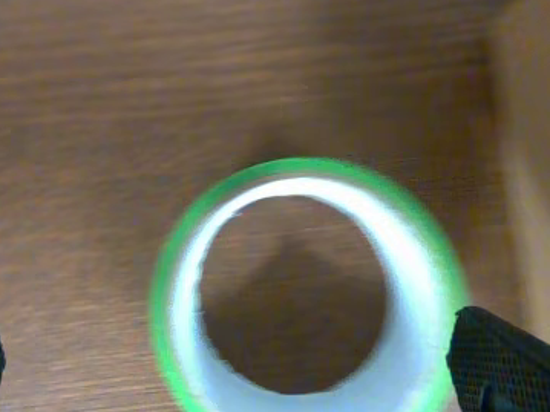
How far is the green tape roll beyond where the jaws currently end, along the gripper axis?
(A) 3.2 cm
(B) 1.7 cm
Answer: A
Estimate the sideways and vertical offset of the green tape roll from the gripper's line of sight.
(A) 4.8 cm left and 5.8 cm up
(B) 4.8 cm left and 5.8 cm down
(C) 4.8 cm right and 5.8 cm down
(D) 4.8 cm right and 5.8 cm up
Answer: C
